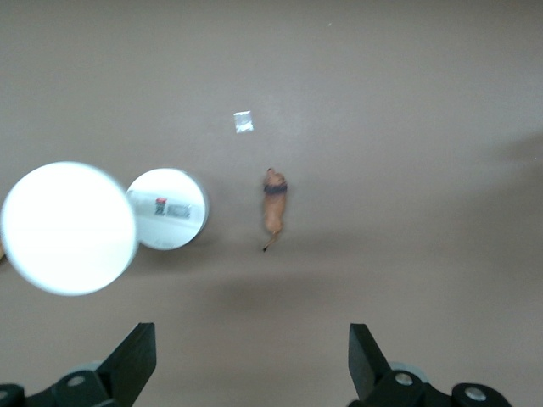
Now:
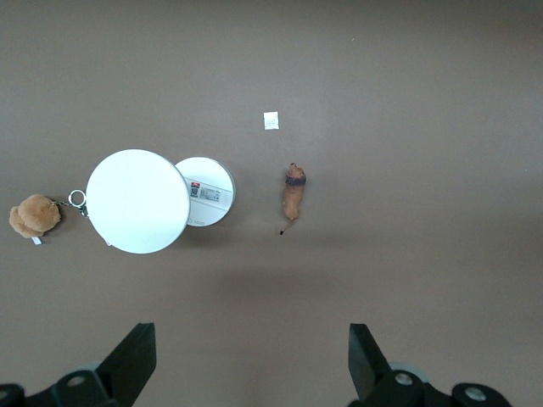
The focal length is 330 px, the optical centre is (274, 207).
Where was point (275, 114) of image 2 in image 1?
[247, 114]
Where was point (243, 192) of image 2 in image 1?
[217, 206]
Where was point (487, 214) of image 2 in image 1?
[495, 211]
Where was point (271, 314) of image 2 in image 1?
[259, 343]
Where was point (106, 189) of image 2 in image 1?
[29, 214]
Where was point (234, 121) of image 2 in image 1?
[201, 125]
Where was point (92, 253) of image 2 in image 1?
hidden
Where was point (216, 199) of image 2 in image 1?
[186, 216]
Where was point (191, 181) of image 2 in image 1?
[156, 197]
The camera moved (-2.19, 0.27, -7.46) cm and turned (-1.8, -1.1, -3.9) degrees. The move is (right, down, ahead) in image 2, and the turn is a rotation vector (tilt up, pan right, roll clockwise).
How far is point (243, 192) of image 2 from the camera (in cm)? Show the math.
Same point in image 1: (217, 206)
Lens distortion: small
With the camera's turn undone = (217, 206) rotated by (1.8, 1.1, 3.9) degrees = (224, 192)
Disparity in x = 224 - 243 = -19 px
Pixels from centre = 224 - 274 = -50 px
Depth = (focal length * move right - pixels from centre * move ahead) / disparity = (330 * (-2.19) - (-50) * (-7.46)) / (-19) = (-722.7 - 373) / (-19) = -1095.7 / (-19) = 57.7 cm
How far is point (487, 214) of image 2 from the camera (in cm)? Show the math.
Same point in image 1: (495, 211)
Lens distortion: small
With the camera's turn undone = (495, 211) rotated by (1.8, 1.1, 3.9) degrees = (504, 216)
Disparity in x = 504 - 487 = 17 px
Pixels from centre = 504 - 274 = 230 px
Depth = (focal length * move right - pixels from centre * move ahead) / disparity = (330 * (-2.19) - 230 * (-7.46)) / 17 = (-722.7 - (-1715.8)) / 17 = 993.1 / 17 = 58.4 cm
